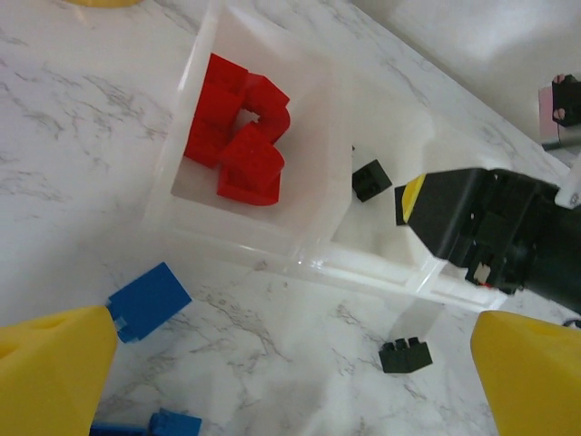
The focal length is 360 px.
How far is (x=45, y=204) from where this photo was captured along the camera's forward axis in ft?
0.764

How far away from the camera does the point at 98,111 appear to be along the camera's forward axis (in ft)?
0.893

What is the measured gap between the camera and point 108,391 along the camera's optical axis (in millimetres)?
216

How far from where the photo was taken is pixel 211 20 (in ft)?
0.840

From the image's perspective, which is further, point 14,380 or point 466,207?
point 466,207

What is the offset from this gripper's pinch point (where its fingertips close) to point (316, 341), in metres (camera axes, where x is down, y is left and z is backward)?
(0.075, -0.022, -0.201)

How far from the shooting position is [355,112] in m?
0.354

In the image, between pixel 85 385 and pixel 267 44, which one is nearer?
pixel 85 385

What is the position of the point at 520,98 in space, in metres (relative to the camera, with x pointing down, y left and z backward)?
(-0.206, -0.404, -0.615)

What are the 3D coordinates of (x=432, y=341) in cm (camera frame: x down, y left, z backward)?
(12.8, -14.7, -36.1)

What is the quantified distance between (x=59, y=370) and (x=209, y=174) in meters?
0.232

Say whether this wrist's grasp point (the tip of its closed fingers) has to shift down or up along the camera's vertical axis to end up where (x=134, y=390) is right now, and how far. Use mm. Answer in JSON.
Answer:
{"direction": "down", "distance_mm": 80}

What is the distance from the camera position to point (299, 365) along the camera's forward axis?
0.923ft

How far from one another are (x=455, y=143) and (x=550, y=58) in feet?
1.025

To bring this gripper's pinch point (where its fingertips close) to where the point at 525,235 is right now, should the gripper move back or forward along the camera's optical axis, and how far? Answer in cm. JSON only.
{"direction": "forward", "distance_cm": 9.1}

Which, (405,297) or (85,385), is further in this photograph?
(405,297)

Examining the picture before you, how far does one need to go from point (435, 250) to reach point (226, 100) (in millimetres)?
179

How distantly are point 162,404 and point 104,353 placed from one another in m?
0.163

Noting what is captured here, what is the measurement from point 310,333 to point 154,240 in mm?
146

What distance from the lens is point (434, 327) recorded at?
0.369m

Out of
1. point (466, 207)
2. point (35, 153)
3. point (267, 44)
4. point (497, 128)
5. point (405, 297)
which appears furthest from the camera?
point (497, 128)

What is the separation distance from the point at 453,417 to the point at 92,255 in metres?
0.352

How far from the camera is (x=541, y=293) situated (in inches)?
7.55

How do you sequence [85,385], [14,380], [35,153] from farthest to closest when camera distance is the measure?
[35,153] > [85,385] > [14,380]

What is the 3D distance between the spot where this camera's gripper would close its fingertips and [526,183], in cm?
15.5

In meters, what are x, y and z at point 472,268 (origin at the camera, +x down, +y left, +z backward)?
(0.030, -0.107, -0.207)

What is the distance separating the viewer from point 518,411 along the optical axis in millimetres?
76
